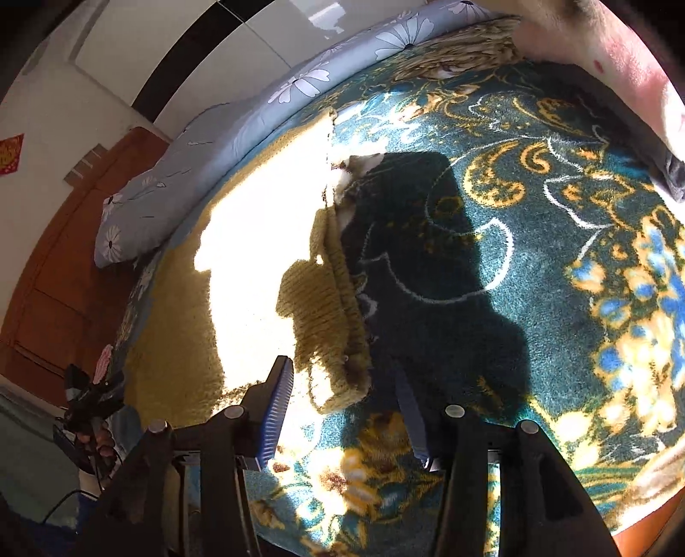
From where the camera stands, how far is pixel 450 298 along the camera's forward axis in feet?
0.379

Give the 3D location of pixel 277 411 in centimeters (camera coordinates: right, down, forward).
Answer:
(-2.4, 4.3, 8.9)

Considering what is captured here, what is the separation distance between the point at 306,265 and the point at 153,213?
3.077 feet

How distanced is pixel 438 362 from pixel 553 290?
0.062 metres

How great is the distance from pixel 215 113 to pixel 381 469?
166.2cm

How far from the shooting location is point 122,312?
33.75 inches

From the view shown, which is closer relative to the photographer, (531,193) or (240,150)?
(531,193)

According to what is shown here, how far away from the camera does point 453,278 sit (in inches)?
4.64

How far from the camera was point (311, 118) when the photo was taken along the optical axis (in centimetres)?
39.1

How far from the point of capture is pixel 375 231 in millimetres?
160

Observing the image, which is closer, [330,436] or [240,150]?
[330,436]

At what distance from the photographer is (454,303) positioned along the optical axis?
0.371ft

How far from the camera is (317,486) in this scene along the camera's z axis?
0.113m

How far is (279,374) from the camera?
4.00 inches

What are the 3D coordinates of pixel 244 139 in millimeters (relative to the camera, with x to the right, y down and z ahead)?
(-230, -366, 514)

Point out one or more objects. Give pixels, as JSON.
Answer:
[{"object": "grey flowered quilt", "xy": [240, 124]}]

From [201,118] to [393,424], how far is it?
1.680 m

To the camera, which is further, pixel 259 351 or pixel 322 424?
pixel 259 351
